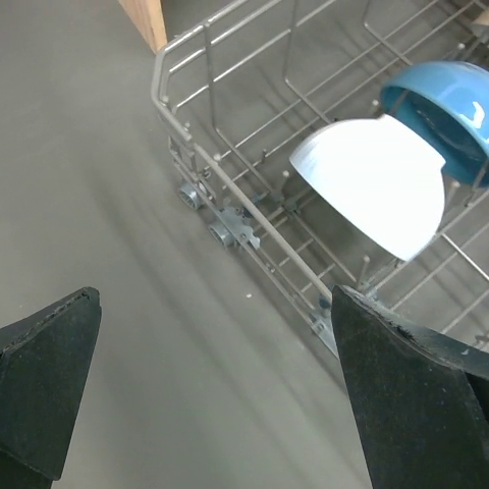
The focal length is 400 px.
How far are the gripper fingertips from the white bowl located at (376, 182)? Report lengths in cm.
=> about 17.0 centimetres
